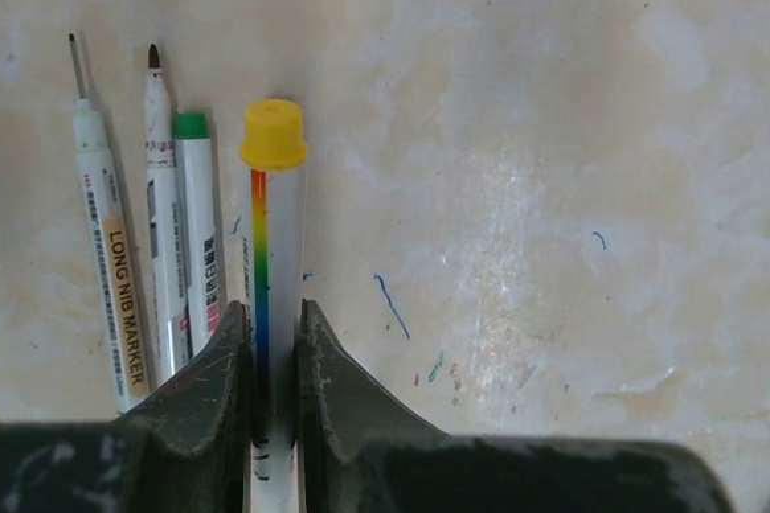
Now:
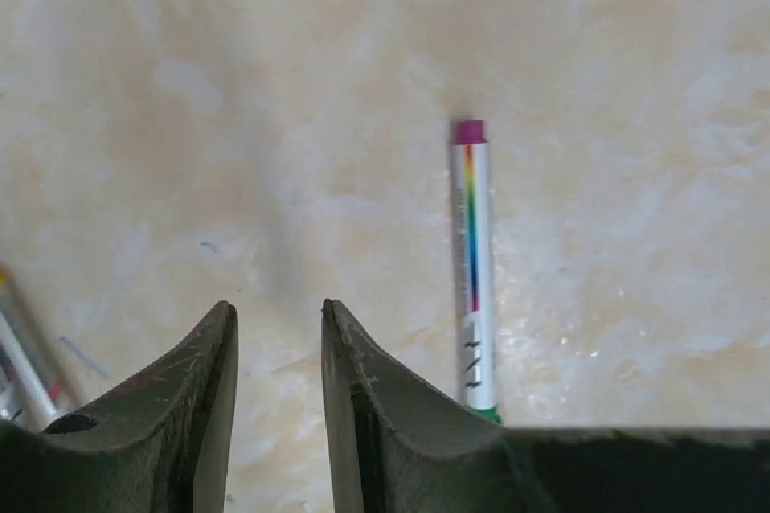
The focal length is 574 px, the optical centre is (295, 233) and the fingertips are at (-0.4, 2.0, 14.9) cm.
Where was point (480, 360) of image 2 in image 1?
out of view
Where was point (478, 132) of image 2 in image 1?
out of view
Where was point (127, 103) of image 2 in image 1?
[591, 42]
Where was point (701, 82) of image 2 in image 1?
out of view
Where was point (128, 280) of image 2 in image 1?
[489, 241]
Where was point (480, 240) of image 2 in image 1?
out of view
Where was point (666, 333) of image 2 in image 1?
out of view
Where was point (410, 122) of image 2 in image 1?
out of view
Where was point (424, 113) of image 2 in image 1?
out of view
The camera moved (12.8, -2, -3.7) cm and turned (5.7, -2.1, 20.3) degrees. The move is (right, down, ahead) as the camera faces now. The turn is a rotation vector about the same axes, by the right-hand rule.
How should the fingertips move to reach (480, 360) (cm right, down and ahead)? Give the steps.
In image 1: out of view, so can't triangulate
Depth ≈ 19.9 cm
Right of the camera = (x − centre x) × depth ÷ focal length = (480 − 295) × 19.9 ÷ 574 = 6.4 cm
Down from the camera = (y − centre y) × depth ÷ focal length = (360 − 233) × 19.9 ÷ 574 = 4.4 cm
Offset = (right, down, depth) − fingertips = (6.4, 4.4, 19.9) − (-0.4, 2.0, 14.9) = (6.8, 2.4, 5.0) cm
If I closed now, would that point be between the fingertips? no
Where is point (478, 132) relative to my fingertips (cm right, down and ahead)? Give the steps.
In image 1: out of view, so can't triangulate
Depth ≈ 18.9 cm
Right of the camera = (x − centre x) × depth ÷ focal length = (478 − 295) × 18.9 ÷ 574 = 6.0 cm
Down from the camera = (y − centre y) × depth ÷ focal length = (132 − 233) × 18.9 ÷ 574 = -3.3 cm
Offset = (right, down, depth) − fingertips = (6.0, -3.3, 18.9) − (-0.4, 2.0, 14.9) = (6.4, -5.3, 4.0) cm
If I closed now, would that point be between the fingertips? no
